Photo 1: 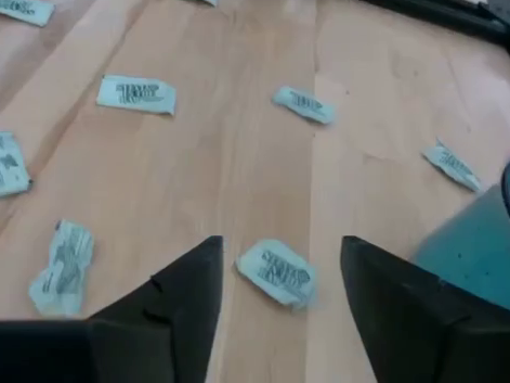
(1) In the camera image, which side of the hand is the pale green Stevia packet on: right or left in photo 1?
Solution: left
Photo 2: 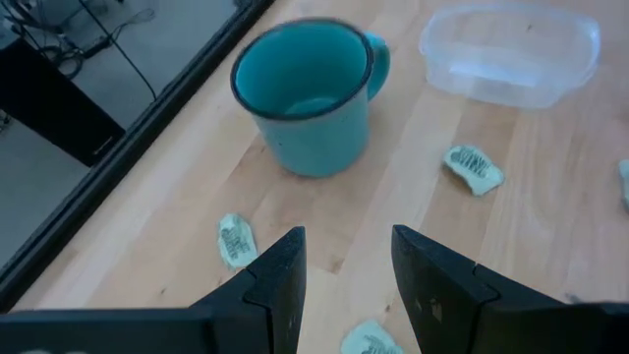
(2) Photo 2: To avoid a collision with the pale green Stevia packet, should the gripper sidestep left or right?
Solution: left
